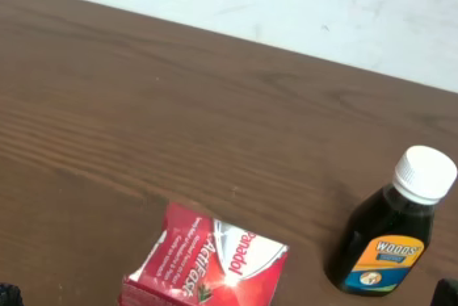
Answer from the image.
Which side, right or left, should the arm veer to avoid clipping the white cap near column 425, row 171?
Left.
With the gripper at the image centre, which of its sides is more likely to bump the white cap near column 425, row 171, right or left?
Right.
